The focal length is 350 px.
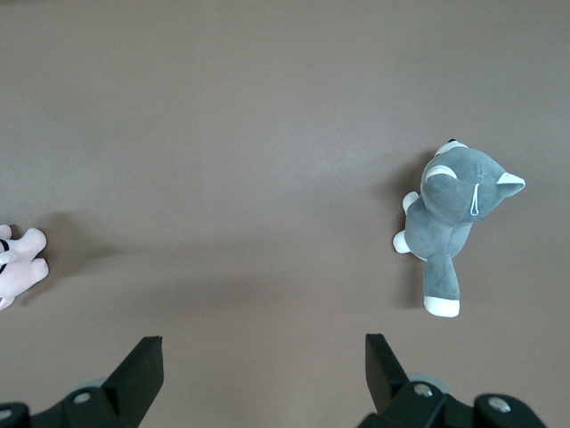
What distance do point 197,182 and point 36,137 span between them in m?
0.295

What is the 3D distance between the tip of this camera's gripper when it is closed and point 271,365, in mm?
529

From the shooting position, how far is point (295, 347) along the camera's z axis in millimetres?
643

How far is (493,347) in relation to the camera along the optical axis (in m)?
0.651

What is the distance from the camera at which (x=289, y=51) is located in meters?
0.604

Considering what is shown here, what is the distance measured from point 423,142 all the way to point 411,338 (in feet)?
1.198

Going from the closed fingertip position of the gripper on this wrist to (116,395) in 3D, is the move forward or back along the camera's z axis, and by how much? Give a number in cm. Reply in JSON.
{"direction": "back", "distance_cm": 5.1}

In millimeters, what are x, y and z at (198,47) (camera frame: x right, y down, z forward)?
(-156, -294, 600)

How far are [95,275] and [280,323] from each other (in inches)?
13.71

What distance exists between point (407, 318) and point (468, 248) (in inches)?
6.79

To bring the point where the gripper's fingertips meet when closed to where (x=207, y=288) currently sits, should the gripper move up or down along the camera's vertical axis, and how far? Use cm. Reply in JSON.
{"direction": "down", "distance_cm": 7.4}

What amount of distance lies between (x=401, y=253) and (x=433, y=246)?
0.088 metres

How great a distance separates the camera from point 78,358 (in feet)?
2.082

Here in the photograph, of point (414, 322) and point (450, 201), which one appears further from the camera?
point (414, 322)

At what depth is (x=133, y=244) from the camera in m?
0.622

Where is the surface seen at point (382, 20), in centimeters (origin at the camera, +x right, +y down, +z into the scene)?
(16.9, -34.4, 60.5)

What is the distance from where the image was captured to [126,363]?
0.125 metres

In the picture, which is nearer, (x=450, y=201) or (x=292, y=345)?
(x=450, y=201)

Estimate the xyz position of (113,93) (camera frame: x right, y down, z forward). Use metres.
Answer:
(-0.306, -0.215, 0.602)

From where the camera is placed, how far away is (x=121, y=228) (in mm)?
619

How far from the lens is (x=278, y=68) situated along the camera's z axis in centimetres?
60.6

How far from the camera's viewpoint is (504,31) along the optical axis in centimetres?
61.0

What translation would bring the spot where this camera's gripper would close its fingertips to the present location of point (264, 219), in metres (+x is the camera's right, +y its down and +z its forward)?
(-0.029, -0.052, 0.461)

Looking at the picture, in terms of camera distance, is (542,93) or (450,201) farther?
(542,93)

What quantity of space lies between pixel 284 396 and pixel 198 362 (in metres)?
0.175
